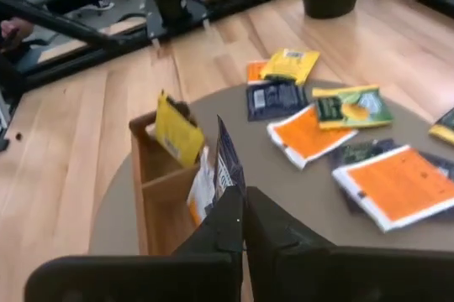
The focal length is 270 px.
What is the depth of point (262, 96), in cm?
35.8
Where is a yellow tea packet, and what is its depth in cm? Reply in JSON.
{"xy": [290, 64], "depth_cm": 38.0}
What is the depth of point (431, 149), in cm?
25.9
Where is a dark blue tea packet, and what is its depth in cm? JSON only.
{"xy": [276, 97], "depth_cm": 35.2}
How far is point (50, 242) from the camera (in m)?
0.31
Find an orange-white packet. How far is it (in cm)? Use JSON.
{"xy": [305, 142], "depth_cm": 29.6}
